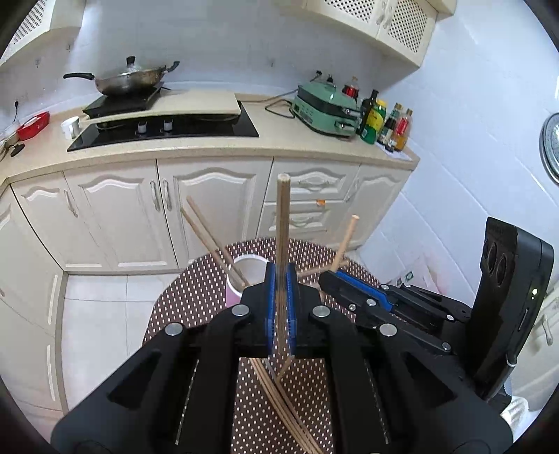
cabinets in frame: Yes.
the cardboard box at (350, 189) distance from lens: Not found.
